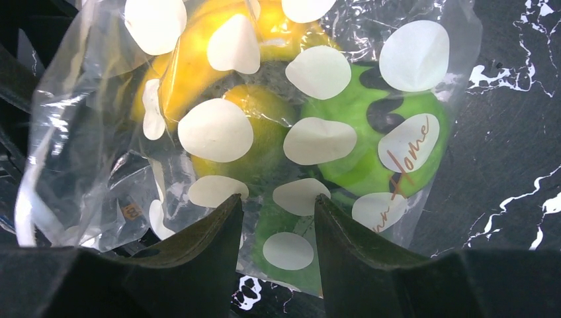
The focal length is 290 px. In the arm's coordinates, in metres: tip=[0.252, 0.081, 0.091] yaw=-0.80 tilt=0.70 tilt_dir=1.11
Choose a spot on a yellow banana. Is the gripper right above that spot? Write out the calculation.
Yellow banana: at (184, 71)
Spot straight below the gripper: (277, 198)
Offset right in the picture ≈ -0.036 m
Offset up in the picture ≈ 0.062 m
Picture right, in the arm's axes = (cos(yaw), sin(yaw)) = (cos(-0.80), sin(-0.80)) = (0.697, -0.717)
Picture up, in the arm's axes = (-sin(yaw), cos(yaw)) = (0.717, 0.697)
Move = offset right * picture right + offset up * picture up = -0.036 * (0.697, -0.717) + 0.062 * (0.717, 0.697) = (0.019, 0.069) m
Target = tip + move = (0.252, 0.081) + (0.019, 0.069) = (0.271, 0.150) m
Length of the move = sqrt(0.019^2 + 0.069^2) = 0.072 m
Lined up (within 0.02 m)? 0.072 >= 0.02, so no
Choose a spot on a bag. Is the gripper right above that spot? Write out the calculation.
Bag: at (279, 102)
Spot straight below the gripper: (277, 198)
Offset right in the picture ≈ 0.005 m
Offset up in the picture ≈ 0.050 m
Picture right, in the arm's axes = (cos(yaw), sin(yaw)) = (cos(-0.80), sin(-0.80)) = (0.697, -0.717)
Picture up, in the arm's axes = (-sin(yaw), cos(yaw)) = (0.717, 0.697)
Move = offset right * picture right + offset up * picture up = 0.005 * (0.697, -0.717) + 0.050 * (0.717, 0.697) = (0.039, 0.031) m
Target = tip + move = (0.252, 0.081) + (0.039, 0.031) = (0.291, 0.112) m
Length of the move = sqrt(0.039^2 + 0.031^2) = 0.050 m
Lined up (within 0.02 m)? 0.050 >= 0.02, so no
